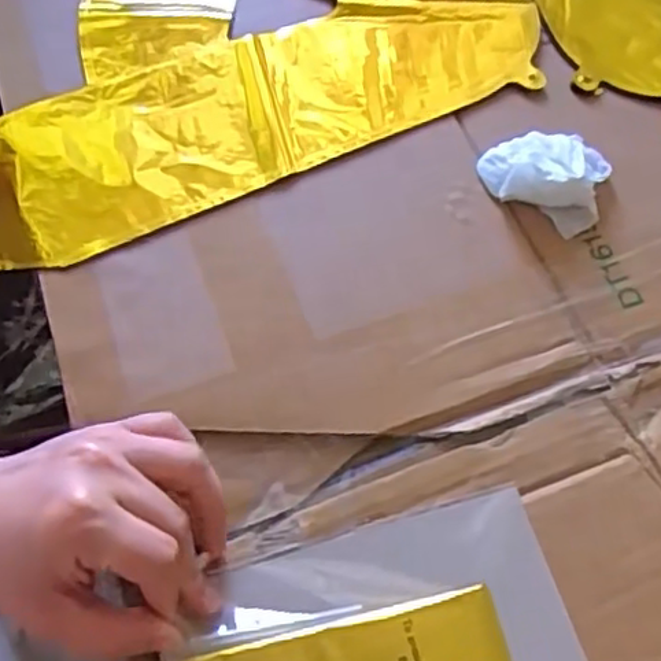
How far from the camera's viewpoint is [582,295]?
0.425 meters

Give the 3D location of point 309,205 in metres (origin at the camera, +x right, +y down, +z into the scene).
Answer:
(-0.012, -0.069, 0.434)

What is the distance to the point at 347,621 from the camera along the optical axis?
1.126ft

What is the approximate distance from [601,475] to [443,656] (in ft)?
0.360

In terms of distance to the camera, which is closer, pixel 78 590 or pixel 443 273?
pixel 78 590

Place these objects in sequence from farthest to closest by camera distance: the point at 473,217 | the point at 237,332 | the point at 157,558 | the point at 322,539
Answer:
the point at 473,217 → the point at 237,332 → the point at 322,539 → the point at 157,558

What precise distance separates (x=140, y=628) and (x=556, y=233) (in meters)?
0.284

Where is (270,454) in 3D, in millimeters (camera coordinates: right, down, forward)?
(-28, 56, 378)

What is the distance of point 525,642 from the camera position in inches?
13.68

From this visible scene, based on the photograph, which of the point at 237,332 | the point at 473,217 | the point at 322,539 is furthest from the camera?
the point at 473,217

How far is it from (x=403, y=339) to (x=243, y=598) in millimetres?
140

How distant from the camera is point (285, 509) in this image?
0.371 meters

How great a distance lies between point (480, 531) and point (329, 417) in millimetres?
82

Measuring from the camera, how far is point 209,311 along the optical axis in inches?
15.87

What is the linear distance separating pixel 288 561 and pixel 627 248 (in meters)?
0.244

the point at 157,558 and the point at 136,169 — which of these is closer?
the point at 157,558

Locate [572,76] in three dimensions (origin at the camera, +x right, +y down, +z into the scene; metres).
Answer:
(0.151, -0.159, 0.491)

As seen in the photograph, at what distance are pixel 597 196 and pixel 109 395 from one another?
280 millimetres

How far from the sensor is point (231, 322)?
40.0cm

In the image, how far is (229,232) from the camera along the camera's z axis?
0.424 meters

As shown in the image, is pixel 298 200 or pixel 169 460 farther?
pixel 298 200

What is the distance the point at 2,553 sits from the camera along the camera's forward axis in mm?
310

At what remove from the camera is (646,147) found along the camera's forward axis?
472 mm
